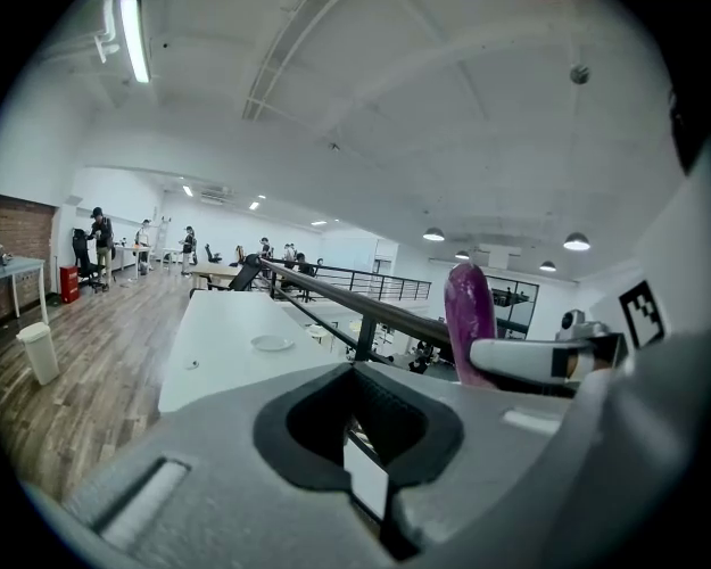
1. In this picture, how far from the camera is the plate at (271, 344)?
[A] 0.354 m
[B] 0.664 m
[B]
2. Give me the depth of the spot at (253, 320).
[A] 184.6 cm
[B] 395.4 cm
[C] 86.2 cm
[C]
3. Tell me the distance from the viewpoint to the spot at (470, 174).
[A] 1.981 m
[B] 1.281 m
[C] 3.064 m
[C]
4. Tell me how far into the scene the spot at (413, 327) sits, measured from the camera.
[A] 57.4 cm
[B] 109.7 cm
[A]
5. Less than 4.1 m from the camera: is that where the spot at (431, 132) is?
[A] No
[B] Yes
[B]
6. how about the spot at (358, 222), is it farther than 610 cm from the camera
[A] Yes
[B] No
[B]
